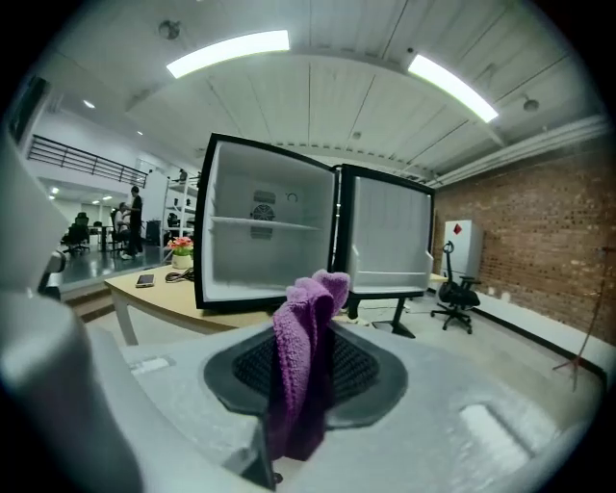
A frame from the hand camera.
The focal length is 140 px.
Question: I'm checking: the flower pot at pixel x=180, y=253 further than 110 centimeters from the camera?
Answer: nope

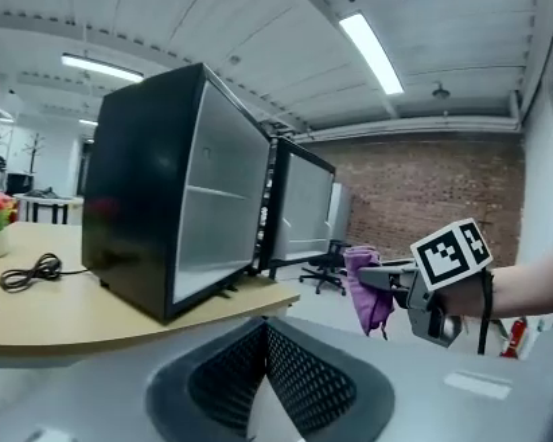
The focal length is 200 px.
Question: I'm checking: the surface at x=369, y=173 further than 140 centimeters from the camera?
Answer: yep

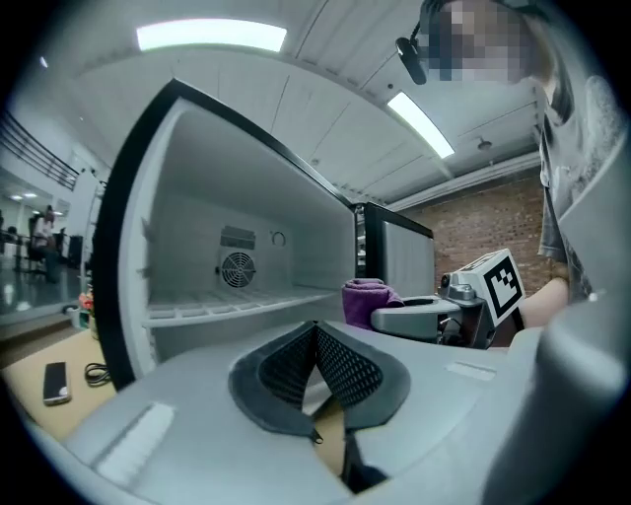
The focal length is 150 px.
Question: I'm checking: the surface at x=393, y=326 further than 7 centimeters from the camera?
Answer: yep

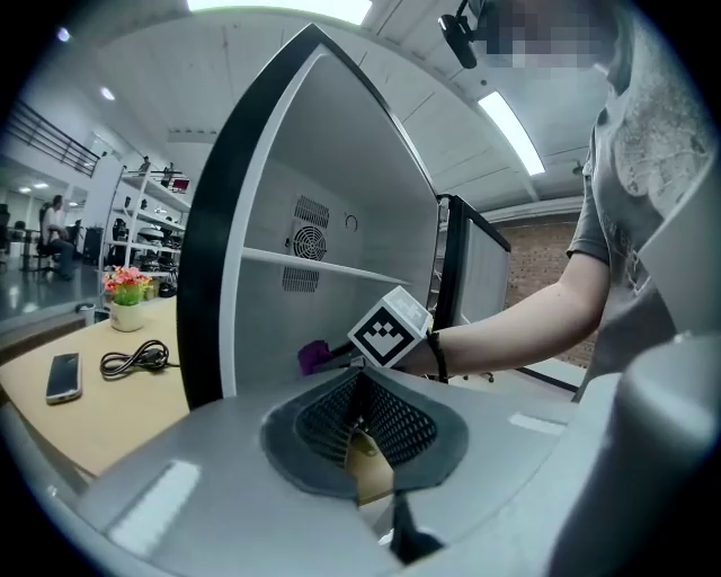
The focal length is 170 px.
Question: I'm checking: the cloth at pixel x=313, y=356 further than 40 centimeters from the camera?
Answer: nope

